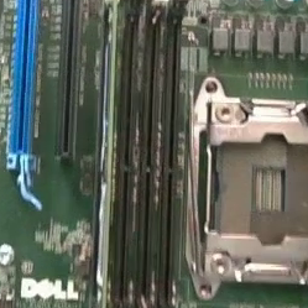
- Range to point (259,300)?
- About 23.5 cm
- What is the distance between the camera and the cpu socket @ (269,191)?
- About 23.7 cm
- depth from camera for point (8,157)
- About 21.0 cm
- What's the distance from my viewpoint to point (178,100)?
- About 23.3 cm
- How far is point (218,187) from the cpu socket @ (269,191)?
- About 2.4 cm
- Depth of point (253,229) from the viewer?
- About 23.3 cm
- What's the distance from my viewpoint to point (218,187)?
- About 23.3 cm
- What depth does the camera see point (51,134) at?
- About 22.6 cm
